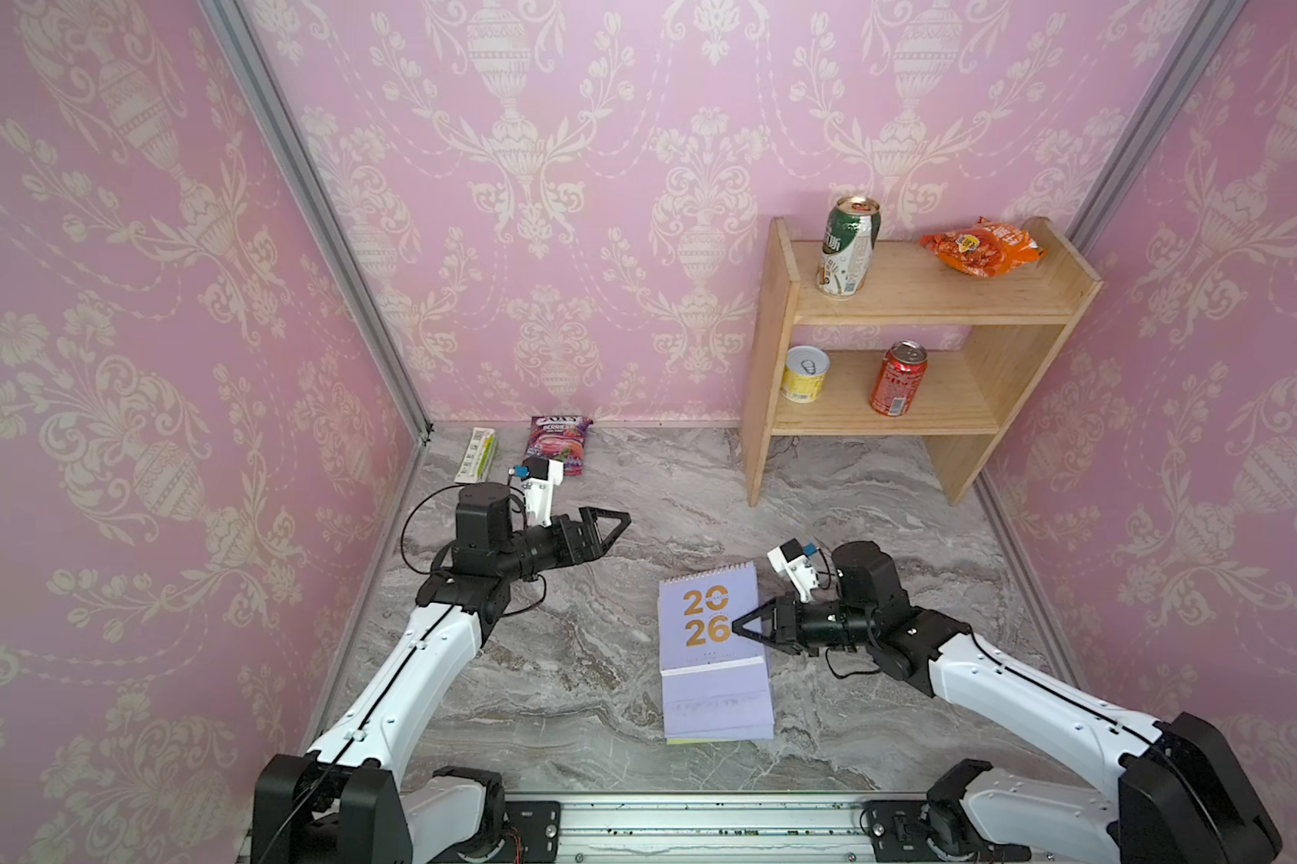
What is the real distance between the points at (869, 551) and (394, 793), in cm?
52.0
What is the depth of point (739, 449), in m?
1.192
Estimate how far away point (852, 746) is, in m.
0.826
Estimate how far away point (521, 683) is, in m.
0.885
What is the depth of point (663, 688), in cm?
78.7
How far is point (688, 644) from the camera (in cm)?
79.4
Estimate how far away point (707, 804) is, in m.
0.787
